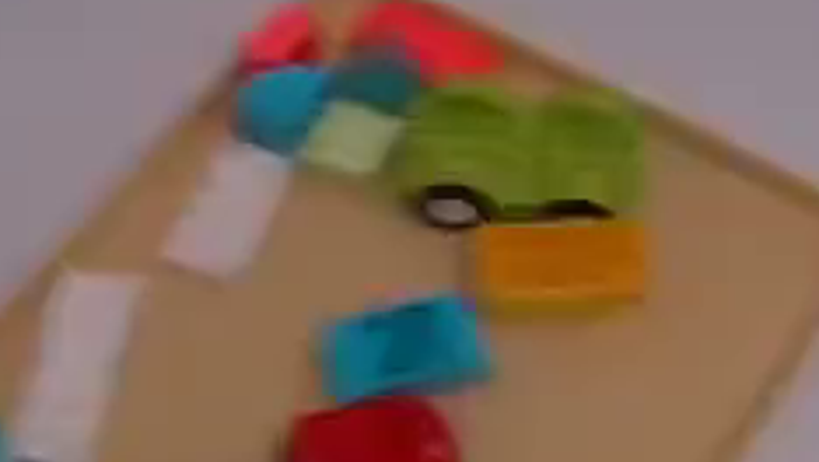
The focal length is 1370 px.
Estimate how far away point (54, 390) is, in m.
0.535
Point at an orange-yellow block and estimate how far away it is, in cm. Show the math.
Pixel: (565, 264)
Edge pixels: (474, 266), (645, 266)
Span in the image = 645 − 474 = 171 px
True span ≈ 6.5 cm
Distance from the camera = focal length × true span / span in the image = 1370 × 6.5 / 171 = 52.1 cm
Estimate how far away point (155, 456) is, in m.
0.522
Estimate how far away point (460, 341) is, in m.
0.515
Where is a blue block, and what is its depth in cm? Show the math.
Pixel: (425, 344)
Edge pixels: (324, 362), (483, 335)
Span in the image = √((483 − 324)² + (362 − 335)²) = 161 px
True span ≈ 6.1 cm
Distance from the camera = focal length × true span / span in the image = 1370 × 6.1 / 161 = 51.9 cm
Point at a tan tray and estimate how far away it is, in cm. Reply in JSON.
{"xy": [610, 421], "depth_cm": 51.2}
